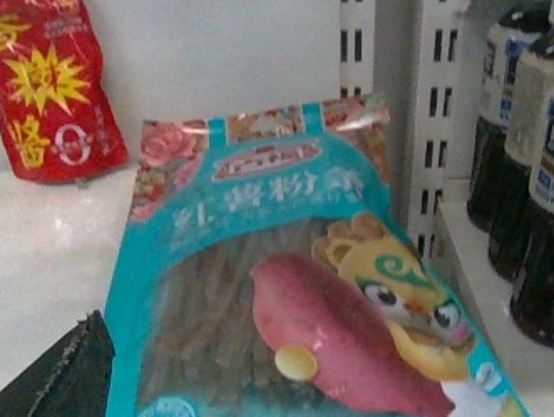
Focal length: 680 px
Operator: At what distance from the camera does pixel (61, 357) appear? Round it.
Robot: around 9 cm
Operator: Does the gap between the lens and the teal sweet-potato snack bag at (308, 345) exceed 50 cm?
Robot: no
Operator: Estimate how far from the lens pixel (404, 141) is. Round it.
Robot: around 61 cm
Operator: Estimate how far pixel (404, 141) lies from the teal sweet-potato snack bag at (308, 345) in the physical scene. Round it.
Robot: around 34 cm
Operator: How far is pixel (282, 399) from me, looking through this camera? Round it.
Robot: around 29 cm
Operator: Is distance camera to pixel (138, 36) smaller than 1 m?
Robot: yes
